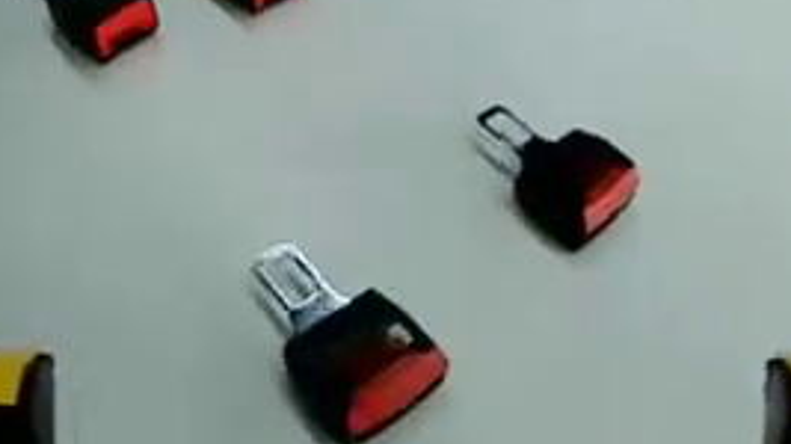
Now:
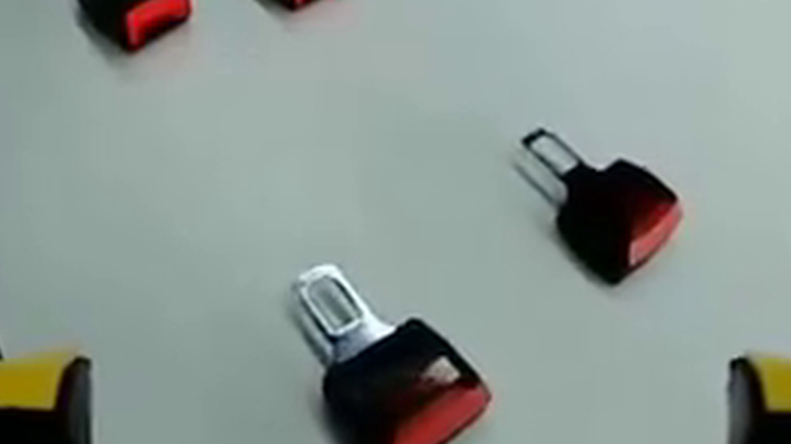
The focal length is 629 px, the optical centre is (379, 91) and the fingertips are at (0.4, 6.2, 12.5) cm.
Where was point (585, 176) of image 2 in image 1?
[539, 148]
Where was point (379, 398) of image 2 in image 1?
[338, 367]
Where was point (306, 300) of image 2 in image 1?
[267, 277]
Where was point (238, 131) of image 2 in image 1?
[203, 128]
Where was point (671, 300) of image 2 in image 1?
[632, 264]
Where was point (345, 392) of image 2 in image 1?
[304, 361]
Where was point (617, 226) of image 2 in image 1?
[573, 194]
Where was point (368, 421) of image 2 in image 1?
[329, 390]
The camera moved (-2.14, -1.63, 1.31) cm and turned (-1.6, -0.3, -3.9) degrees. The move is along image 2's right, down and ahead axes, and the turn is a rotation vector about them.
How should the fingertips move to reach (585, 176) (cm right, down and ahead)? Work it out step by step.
In image 1: (539, 148)
Lens distortion: too large to triangulate
Estimated depth: about 28.9 cm
Right of the camera: about 9.9 cm
Down from the camera: about 4.1 cm
From the fingertips = (right, down, depth) - fingertips = (9.9, 4.1, 28.9) - (0.4, 6.2, 12.5) = (9.5, -2.1, 16.4) cm
If I closed now, would that point be between the fingertips? no
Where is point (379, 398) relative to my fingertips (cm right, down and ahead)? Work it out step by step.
In image 1: (338, 367)
Lens distortion: too large to triangulate
Estimated depth: about 20.1 cm
Right of the camera: about 0.0 cm
Down from the camera: about 10.8 cm
From the fingertips = (right, down, depth) - fingertips = (0.0, 10.8, 20.1) - (0.4, 6.2, 12.5) = (-0.4, 4.6, 7.6) cm
If I closed now, would that point be between the fingertips? no
